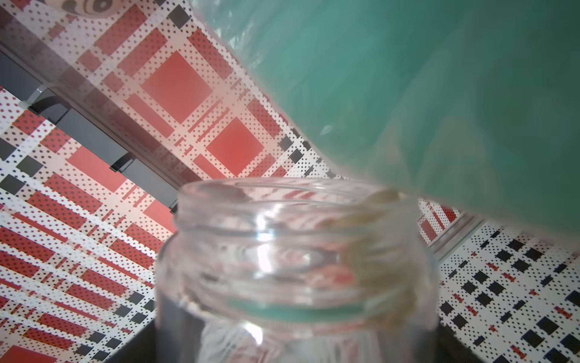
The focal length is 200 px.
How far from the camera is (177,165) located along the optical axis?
13.10 inches

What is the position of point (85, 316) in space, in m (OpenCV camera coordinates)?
(-0.370, 0.228, 0.361)

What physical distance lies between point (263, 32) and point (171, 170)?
0.900 feet

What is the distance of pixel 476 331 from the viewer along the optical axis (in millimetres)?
415

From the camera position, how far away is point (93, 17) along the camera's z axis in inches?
8.61

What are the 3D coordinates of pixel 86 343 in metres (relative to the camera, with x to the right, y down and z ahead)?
(-0.384, 0.285, 0.377)

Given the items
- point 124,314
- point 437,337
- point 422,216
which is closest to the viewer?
point 437,337

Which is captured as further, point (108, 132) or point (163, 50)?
point (163, 50)

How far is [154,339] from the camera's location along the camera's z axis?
67 mm

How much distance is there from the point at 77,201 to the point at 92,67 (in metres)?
0.184

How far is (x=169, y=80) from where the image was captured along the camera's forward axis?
0.986ft

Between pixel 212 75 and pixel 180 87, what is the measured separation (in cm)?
4.9

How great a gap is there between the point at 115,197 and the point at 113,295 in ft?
0.589

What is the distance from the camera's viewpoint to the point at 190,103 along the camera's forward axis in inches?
12.45

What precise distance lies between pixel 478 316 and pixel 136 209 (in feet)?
2.267

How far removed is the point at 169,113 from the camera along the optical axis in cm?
31.1

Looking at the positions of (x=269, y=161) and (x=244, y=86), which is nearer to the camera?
(x=244, y=86)

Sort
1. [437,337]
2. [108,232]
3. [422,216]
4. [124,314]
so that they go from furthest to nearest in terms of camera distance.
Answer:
[422,216], [124,314], [108,232], [437,337]

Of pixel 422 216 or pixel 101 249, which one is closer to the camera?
pixel 101 249

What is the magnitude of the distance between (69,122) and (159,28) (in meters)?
0.160

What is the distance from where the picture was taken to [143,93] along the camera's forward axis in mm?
295

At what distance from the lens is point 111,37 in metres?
0.268

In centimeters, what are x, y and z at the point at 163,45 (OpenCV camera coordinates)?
(-18.4, -17.6, 28.7)
